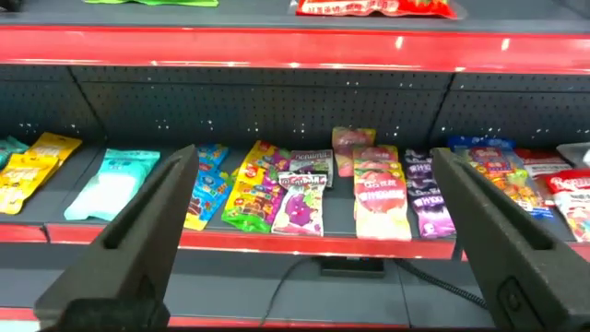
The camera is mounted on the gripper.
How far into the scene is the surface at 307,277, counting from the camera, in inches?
37.2 inches.
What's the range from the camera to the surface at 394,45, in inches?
12.9 inches.
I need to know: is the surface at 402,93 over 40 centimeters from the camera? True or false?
True.
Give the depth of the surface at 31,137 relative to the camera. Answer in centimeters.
82.7 centimeters.
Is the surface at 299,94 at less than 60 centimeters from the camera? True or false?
False.
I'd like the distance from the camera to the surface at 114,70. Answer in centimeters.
69.4 centimeters.
